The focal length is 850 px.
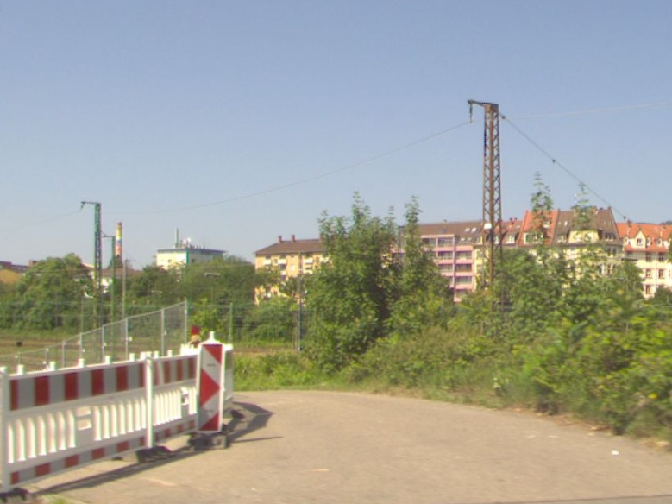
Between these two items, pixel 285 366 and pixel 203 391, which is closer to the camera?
pixel 203 391

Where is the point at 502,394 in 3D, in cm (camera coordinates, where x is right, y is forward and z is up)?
(277, 1383, -229)

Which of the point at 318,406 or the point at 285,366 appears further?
the point at 285,366

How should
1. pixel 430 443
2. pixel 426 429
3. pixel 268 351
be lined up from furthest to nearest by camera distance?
1. pixel 268 351
2. pixel 426 429
3. pixel 430 443

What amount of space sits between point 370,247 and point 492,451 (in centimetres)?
1523

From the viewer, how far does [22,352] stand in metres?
39.4

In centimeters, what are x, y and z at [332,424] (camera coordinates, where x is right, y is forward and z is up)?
(-3, 1203, -234)

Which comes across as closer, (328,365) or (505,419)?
(505,419)

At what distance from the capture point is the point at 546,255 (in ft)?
57.8

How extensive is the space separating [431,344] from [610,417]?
806cm

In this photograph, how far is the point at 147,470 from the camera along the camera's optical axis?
8.59 meters

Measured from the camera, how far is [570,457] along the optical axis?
27.6 feet

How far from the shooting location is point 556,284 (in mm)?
17101

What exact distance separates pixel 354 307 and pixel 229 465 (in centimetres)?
1540

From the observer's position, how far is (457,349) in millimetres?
17839

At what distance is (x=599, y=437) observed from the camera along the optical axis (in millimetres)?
9855

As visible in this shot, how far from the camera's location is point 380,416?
12.9 meters

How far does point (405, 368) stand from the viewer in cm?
1813

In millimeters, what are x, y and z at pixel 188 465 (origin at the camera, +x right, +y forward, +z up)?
(-1442, 8743, -2054)

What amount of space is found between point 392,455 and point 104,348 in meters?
19.8

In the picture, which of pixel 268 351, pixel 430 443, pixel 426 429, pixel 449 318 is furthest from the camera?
pixel 268 351

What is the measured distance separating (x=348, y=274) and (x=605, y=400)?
1460 centimetres

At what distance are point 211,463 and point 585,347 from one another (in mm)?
5747
